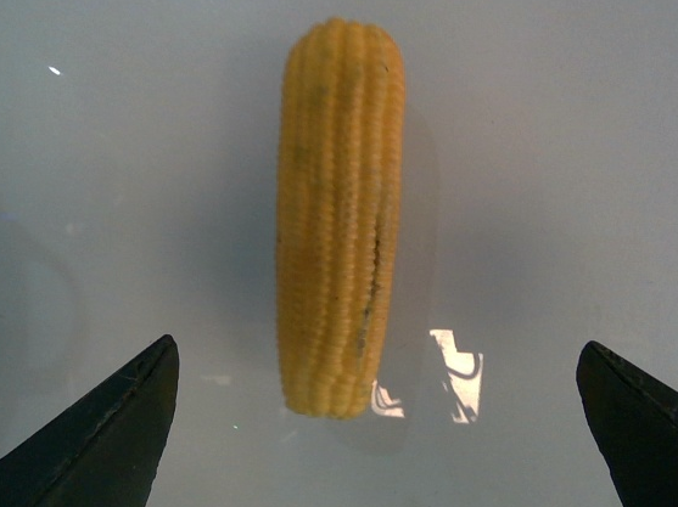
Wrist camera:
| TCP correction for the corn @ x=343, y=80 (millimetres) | 6 to the left and 35 up |
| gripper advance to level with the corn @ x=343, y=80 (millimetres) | 104 |
